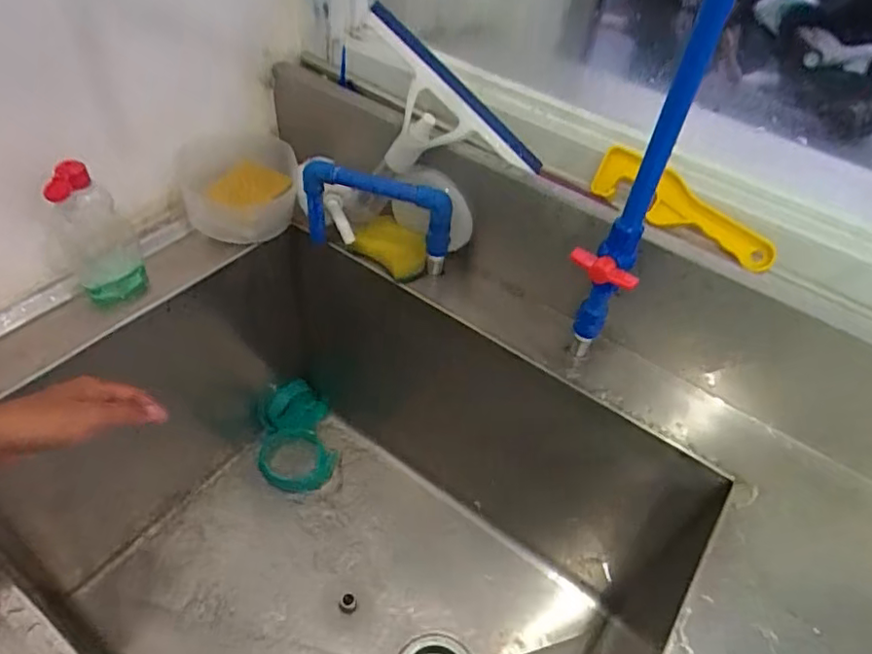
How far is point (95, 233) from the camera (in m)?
0.592
